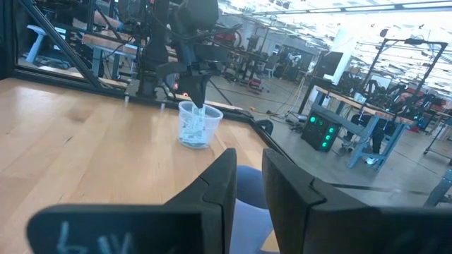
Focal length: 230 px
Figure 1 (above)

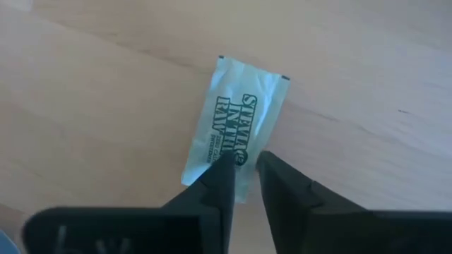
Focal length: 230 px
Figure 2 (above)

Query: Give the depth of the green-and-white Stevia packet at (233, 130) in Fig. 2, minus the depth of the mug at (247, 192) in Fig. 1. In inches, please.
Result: -8.3 inches.
